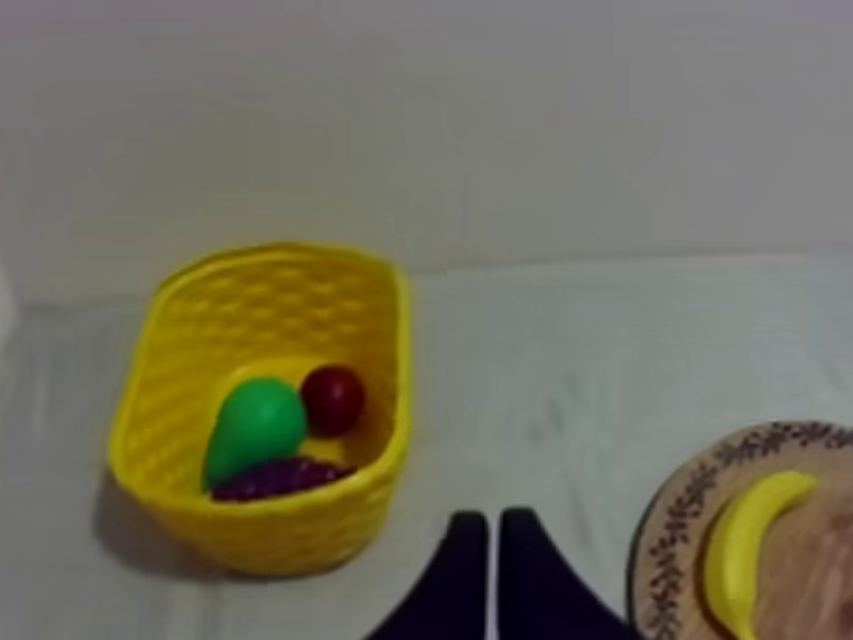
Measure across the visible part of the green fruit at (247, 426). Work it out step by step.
Real size ≈ 7.4 cm
Edge pixels: (210, 442), (302, 404)
Size in pixels = √((302 − 210)² + (442 − 404)²) = 100 px
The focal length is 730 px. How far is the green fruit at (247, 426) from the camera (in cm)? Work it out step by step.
Distance from the camera = focal length × real size ÷ size in pixels = 730 × 7.4 ÷ 100 = 54.0 cm
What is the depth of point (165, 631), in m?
0.45
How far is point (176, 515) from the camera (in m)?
0.40
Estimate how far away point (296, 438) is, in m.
0.52
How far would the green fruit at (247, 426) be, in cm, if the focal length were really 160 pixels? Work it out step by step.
Distance from the camera = focal length × real size ÷ size in pixels = 160 × 7.4 ÷ 100 = 11.8 cm
